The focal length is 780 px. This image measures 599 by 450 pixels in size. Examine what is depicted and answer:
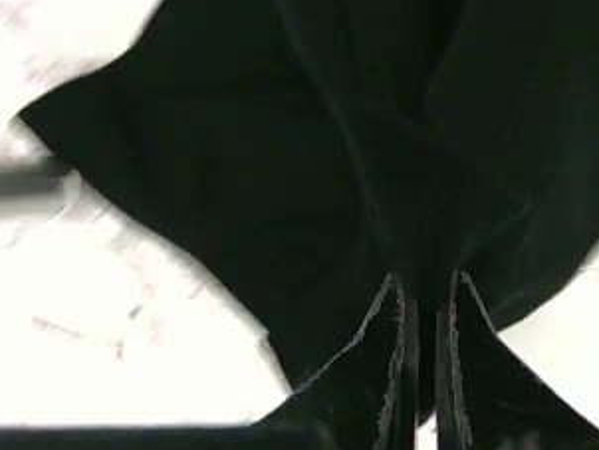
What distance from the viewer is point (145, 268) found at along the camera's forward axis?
15.39 inches

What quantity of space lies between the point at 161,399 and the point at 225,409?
3.5 cm

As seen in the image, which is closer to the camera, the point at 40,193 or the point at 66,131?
the point at 40,193

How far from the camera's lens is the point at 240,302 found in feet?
1.188

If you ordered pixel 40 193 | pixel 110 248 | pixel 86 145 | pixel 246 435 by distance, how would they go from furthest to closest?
pixel 110 248
pixel 86 145
pixel 40 193
pixel 246 435

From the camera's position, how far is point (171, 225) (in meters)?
0.362

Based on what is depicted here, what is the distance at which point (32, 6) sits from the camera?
399 mm

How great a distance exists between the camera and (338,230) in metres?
0.336

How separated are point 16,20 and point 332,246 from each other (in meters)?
0.198

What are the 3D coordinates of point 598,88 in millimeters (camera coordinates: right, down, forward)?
(107, -49, 265)

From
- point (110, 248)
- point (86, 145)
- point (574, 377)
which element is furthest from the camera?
point (110, 248)

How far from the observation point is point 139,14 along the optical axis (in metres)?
0.373

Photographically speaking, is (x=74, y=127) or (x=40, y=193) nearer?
(x=40, y=193)

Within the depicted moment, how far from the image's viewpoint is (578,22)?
25.5 centimetres

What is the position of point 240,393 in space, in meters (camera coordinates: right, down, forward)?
(-0.026, 0.079, 0.378)

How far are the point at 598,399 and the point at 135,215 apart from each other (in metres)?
0.214

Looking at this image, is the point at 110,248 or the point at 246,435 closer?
the point at 246,435

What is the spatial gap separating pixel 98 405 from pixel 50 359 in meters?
0.035

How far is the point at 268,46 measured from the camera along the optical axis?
342 mm

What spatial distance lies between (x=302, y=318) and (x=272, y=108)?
0.304ft

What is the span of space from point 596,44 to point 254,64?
0.150 metres

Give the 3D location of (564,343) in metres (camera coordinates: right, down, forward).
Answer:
(0.108, 0.049, 0.306)

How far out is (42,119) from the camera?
14.56 inches
